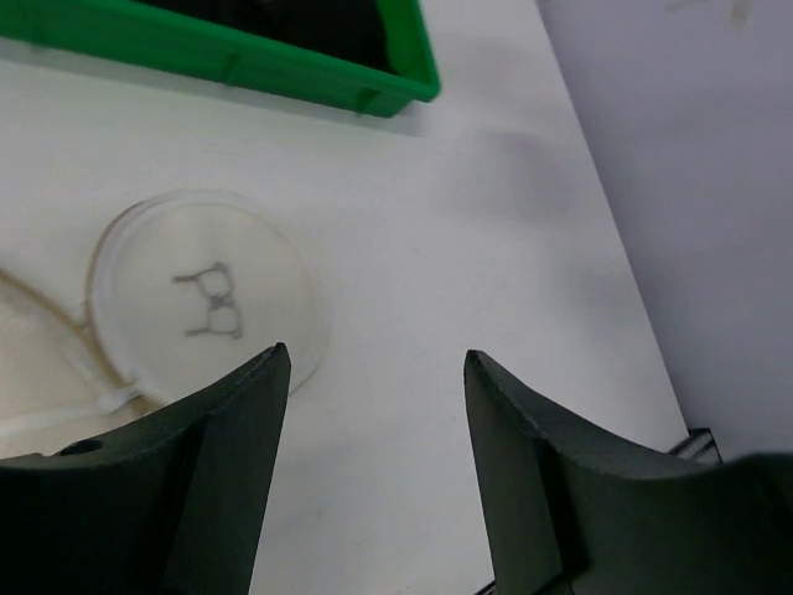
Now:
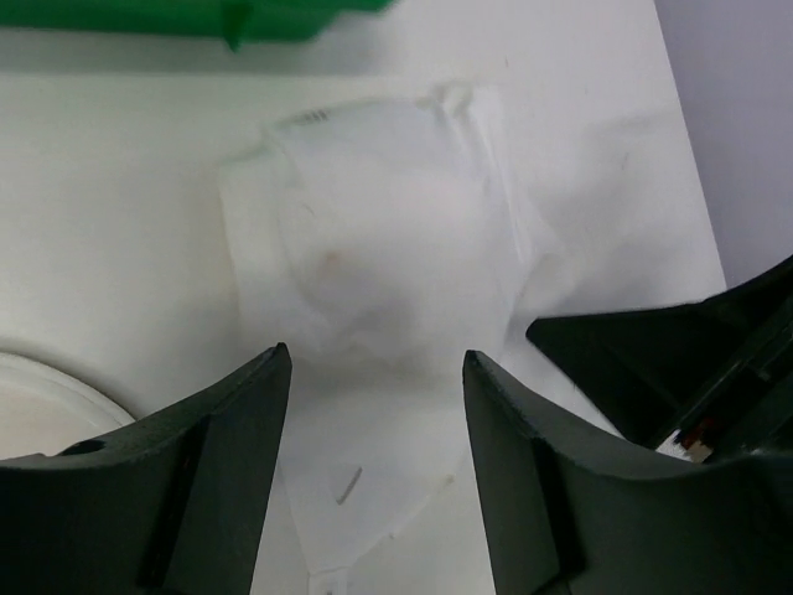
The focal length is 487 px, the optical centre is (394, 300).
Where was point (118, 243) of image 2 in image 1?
[308, 182]
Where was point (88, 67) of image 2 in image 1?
[303, 113]
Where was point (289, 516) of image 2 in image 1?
[371, 327]
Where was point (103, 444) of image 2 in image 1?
on the gripper
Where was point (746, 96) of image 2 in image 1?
[641, 185]
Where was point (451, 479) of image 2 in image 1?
[454, 345]
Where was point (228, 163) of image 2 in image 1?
[353, 161]
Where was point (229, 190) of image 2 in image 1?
[353, 172]
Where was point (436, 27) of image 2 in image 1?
[450, 121]
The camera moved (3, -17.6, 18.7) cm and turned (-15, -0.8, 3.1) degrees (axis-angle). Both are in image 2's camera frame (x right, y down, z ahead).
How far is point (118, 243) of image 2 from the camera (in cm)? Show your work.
In image 1: (308, 182)
Lens distortion: small
Corrected for the turn = (308, 182) rotated by (15, 0.8, -3.1) degrees = (296, 40)
Disparity in y = 40 − 243 = -203 px
Pixels from centre = 40 − 300 = -260 px
Depth = (focal length × move down − pixels from centre × move ahead) / disparity = (487 × (-17.6) − (-260) × 18.7) / (-203) = (-8571.2 − (-4862)) / (-203) = -3709.2 / (-203) = 18.3 cm
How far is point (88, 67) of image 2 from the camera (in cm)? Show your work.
In image 1: (303, 113)
Lens distortion: small
Corrected for the turn = (303, 113) rotated by (15, 0.8, -3.1) degrees = (282, -47)
Disparity in x = 282 − 88 = 194 px
Pixels from centre = 282 − 394 = -112 px
Depth = (focal length × move right − pixels from centre × move ahead) / disparity = (487 × 3 − (-112) × 18.7) / 194 = (1461 − (-2094.4)) / 194 = 3555.4 / 194 = 18.3 cm
